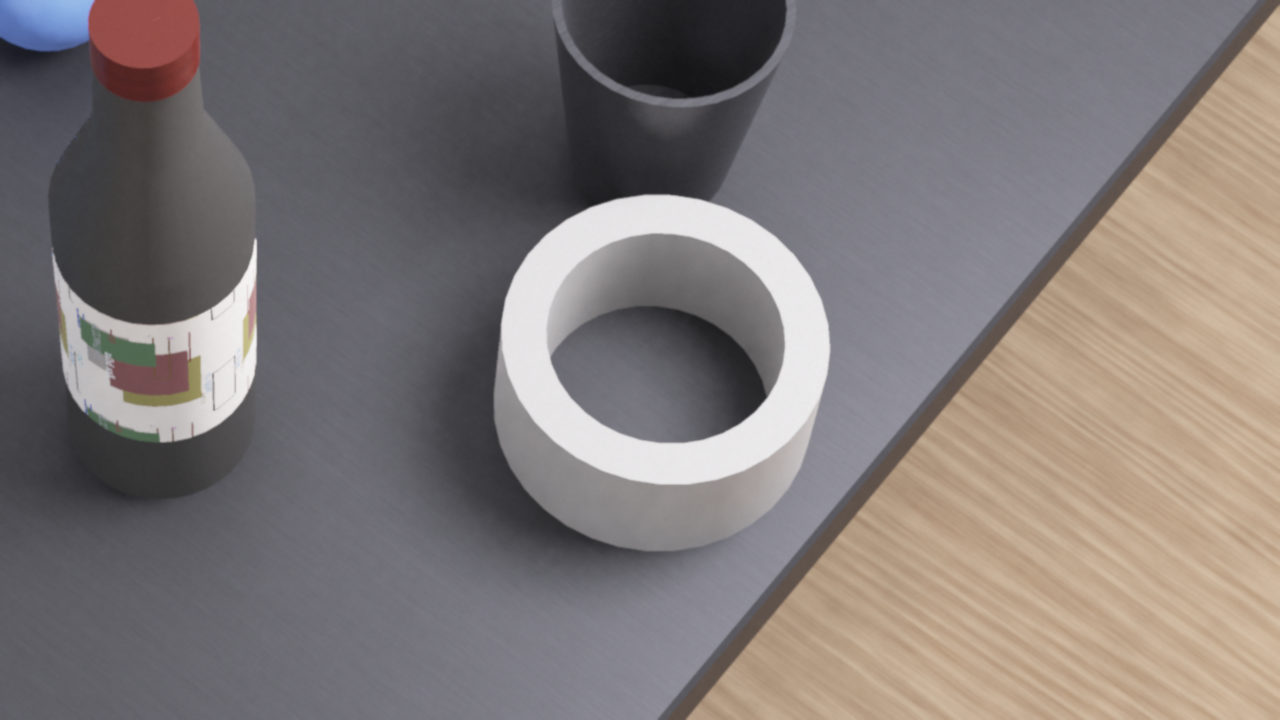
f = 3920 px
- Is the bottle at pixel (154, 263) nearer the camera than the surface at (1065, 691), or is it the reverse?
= bottle at pixel (154, 263)
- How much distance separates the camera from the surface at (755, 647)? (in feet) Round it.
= 7
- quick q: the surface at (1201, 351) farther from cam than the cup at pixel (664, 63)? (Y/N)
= Y
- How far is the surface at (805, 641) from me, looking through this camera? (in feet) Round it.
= 7
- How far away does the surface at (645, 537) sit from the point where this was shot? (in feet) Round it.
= 4
